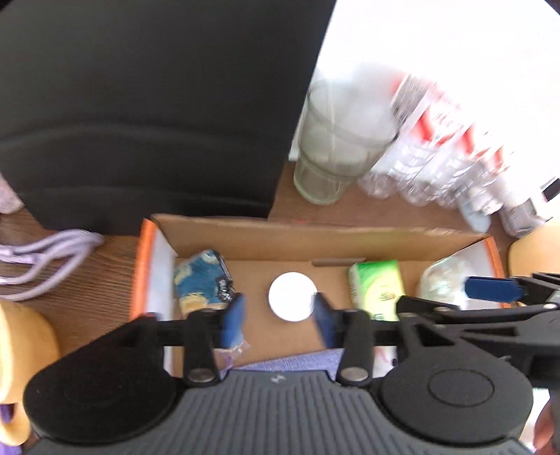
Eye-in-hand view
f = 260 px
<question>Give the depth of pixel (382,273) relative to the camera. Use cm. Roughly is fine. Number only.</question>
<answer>23</answer>
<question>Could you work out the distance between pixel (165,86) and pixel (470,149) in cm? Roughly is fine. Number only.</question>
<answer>28</answer>
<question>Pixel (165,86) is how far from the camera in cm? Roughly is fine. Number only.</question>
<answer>11</answer>
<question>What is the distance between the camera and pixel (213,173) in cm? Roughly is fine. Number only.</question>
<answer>17</answer>
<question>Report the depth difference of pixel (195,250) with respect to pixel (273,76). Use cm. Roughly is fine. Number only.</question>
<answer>11</answer>
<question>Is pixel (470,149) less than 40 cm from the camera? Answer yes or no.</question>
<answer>yes</answer>
